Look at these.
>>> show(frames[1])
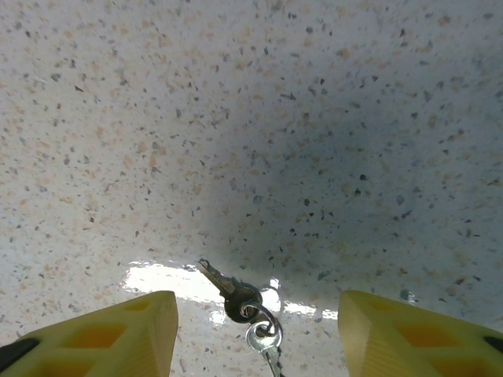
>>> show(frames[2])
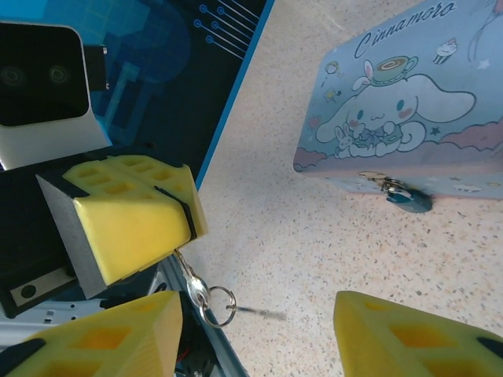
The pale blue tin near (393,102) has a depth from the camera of 214 millimetres.
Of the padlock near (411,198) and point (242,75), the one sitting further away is point (242,75).
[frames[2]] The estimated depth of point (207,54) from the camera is 749 millimetres.
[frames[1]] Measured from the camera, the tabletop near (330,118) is 105 millimetres away.
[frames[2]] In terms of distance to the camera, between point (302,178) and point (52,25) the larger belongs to point (302,178).
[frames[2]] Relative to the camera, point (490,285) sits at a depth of 196 millimetres.
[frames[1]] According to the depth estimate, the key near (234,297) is 120 millimetres from the camera.
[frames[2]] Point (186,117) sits 760 millimetres from the camera.
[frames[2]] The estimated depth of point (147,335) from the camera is 68 millimetres.
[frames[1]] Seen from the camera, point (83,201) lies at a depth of 131 millimetres.
